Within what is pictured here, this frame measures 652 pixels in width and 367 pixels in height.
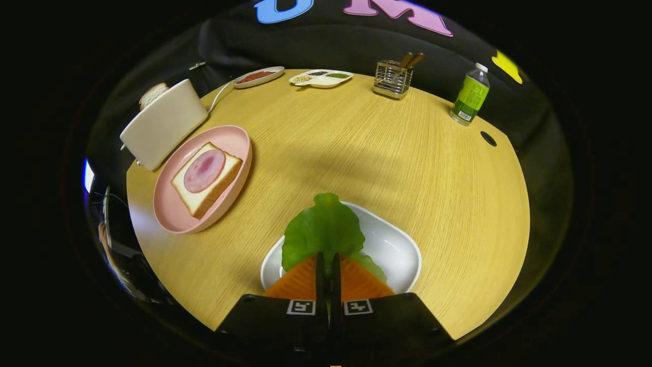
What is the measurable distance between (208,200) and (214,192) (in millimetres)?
14

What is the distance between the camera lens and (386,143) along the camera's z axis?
22.9cm

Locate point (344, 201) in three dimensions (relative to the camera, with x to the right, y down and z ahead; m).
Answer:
(0.016, 0.014, 0.186)

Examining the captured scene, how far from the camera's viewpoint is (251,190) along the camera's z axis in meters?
0.20

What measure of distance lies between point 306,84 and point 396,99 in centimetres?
22.5

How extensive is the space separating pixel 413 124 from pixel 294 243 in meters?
0.29

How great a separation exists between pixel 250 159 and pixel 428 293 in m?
0.29

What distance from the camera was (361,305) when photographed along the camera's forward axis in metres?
0.06

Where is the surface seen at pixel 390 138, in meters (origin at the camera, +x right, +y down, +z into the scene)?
(0.093, -0.091, 0.234)

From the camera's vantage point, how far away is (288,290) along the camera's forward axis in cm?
8.3

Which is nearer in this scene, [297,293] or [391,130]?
[297,293]

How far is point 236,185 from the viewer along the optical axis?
17.6cm

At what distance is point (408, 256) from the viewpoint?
0.15m

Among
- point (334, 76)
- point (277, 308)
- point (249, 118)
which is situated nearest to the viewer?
point (277, 308)

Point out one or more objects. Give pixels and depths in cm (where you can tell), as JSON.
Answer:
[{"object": "pink plate", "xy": [171, 211]}, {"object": "cream toaster", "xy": [162, 125]}, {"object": "pale wooden worktop", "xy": [386, 157], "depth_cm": 21.5}, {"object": "white tray", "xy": [394, 247], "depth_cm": 15.6}, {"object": "leafy greens", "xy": [322, 230]}, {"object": "divided white dish", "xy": [321, 78], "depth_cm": 35.8}]

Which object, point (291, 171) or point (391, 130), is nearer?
point (291, 171)

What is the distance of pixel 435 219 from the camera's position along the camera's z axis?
0.17 metres

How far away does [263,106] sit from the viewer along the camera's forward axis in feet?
1.04
